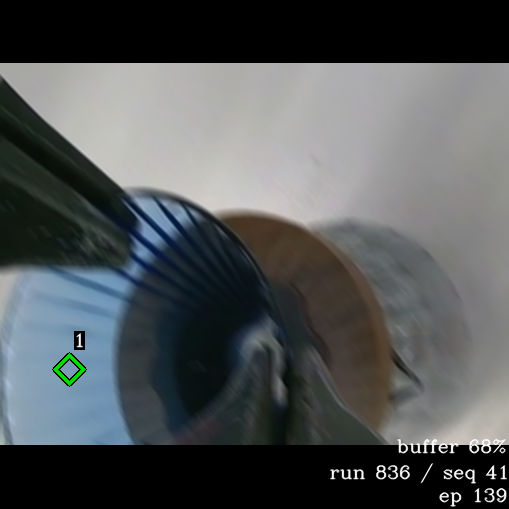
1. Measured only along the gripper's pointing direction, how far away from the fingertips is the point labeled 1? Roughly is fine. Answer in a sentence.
The remaining forward travel before the fingers are even with the point labeled 1 is 18 millimeters.
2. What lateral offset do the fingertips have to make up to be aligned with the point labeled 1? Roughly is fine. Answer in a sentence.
To be in line with the point labeled 1, the fingertips should slide 67 millimeters to the left.
